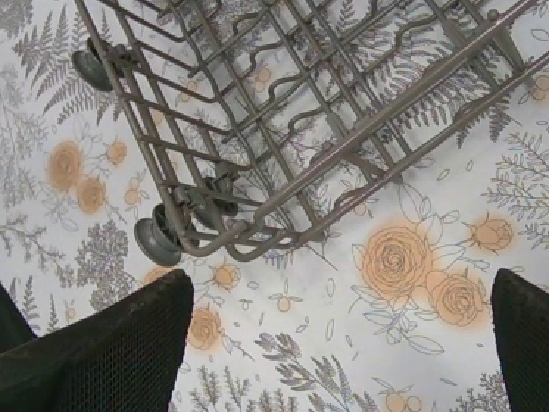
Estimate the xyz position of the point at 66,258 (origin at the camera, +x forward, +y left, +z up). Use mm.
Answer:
(466, 158, -40)

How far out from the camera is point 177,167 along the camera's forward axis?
0.416 meters

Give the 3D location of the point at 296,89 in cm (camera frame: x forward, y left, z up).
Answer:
(35.8, -1.4, 7.2)

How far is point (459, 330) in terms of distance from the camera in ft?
0.973

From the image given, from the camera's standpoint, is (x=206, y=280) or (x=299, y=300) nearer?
(x=299, y=300)

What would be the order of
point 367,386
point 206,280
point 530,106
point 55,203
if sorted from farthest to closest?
point 55,203 → point 206,280 → point 367,386 → point 530,106

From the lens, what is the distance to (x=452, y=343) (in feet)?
0.977

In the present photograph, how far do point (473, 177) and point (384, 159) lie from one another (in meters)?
0.051

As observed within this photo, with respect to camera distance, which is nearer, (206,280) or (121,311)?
(121,311)

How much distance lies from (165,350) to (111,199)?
33.3cm

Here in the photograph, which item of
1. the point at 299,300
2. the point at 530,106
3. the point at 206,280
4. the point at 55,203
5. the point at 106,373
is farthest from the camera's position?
the point at 55,203

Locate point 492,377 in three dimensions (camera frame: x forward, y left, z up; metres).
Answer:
(0.285, -0.112, -0.088)

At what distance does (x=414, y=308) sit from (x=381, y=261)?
32mm

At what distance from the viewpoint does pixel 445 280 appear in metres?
0.304

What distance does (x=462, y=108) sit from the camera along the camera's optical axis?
0.294 meters

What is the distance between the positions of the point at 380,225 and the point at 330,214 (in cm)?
3.5

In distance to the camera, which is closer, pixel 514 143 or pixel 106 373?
pixel 106 373

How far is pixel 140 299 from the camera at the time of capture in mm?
124

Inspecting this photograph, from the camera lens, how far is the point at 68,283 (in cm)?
46.2

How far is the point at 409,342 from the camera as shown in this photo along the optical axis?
1.019ft

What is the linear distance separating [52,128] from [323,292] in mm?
282

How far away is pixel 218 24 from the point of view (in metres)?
0.412

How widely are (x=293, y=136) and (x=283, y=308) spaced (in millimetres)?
107
